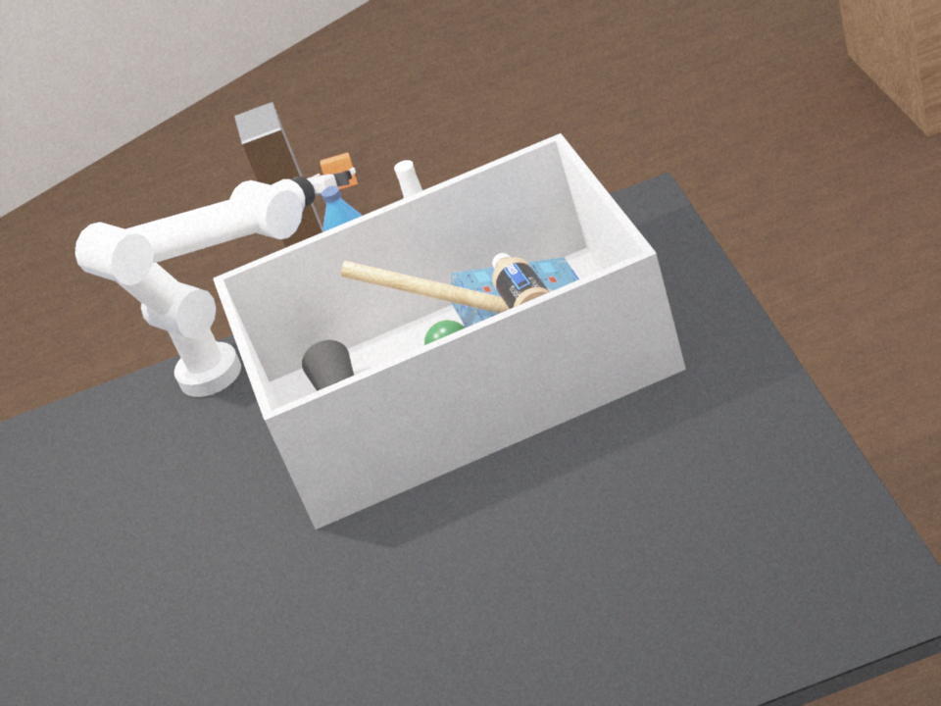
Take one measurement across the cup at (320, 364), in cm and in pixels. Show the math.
Real size ≈ 7.6 cm
Opposite edges: (304, 372), (348, 353)
Size in pixels = √((348 - 304)² + (372 - 353)²) = 48 px
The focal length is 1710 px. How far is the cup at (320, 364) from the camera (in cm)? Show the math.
Depth = focal length × real size / size in pixels = 1710 × 7.6 / 48 = 270.8 cm
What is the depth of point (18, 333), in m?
4.96
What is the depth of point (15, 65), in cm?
536.9
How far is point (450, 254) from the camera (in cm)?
279.6
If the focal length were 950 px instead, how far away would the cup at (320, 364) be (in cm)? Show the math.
Depth = focal length × real size / size in pixels = 950 × 7.6 / 48 = 150.4 cm
